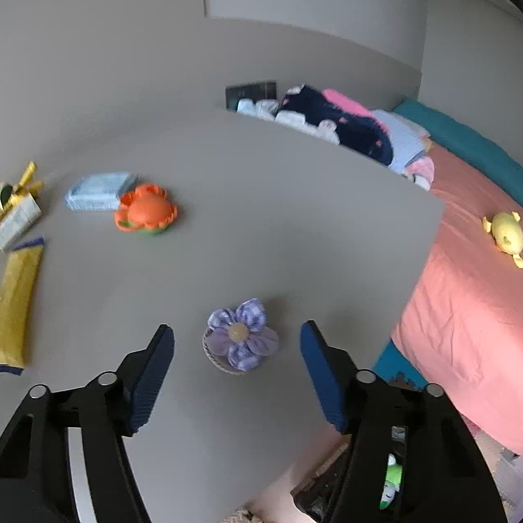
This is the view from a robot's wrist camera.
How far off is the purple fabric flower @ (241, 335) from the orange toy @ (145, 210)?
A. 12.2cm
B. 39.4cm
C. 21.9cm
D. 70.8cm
A
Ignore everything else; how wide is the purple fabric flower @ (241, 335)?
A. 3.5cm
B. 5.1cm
A
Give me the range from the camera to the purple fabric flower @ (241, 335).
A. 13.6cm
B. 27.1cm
A
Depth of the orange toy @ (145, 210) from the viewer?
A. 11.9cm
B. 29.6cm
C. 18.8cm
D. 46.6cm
C
